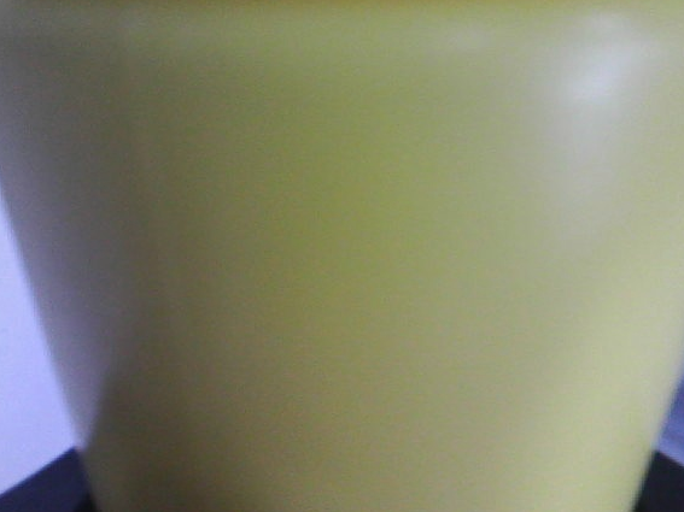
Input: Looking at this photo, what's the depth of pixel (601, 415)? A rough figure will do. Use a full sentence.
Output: The estimated depth of pixel (601, 415) from the camera is 6 cm.
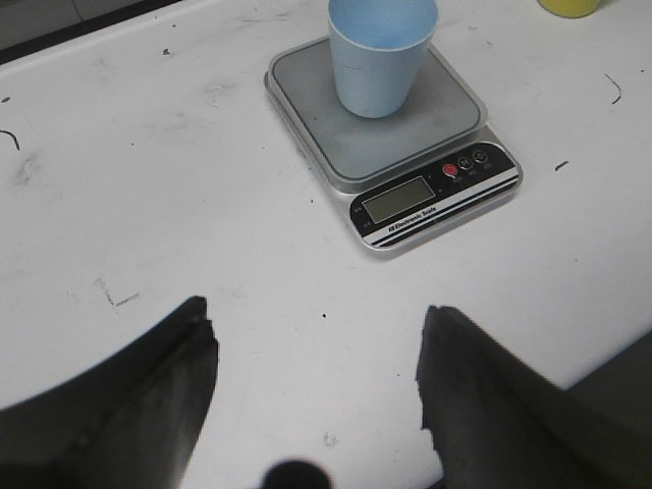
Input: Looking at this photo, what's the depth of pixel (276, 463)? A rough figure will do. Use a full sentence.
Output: The estimated depth of pixel (276, 463) from the camera is 31 cm.
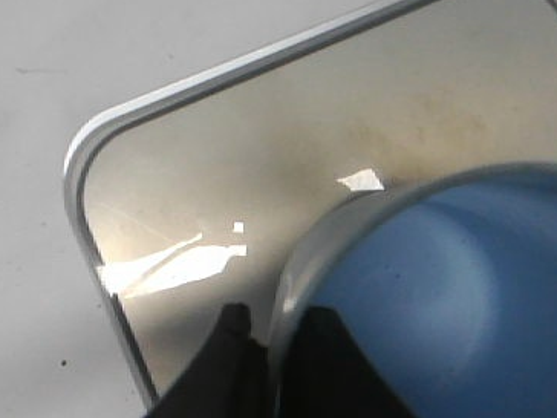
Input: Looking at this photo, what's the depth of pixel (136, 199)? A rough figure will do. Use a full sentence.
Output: The estimated depth of pixel (136, 199) from the camera is 19 cm.
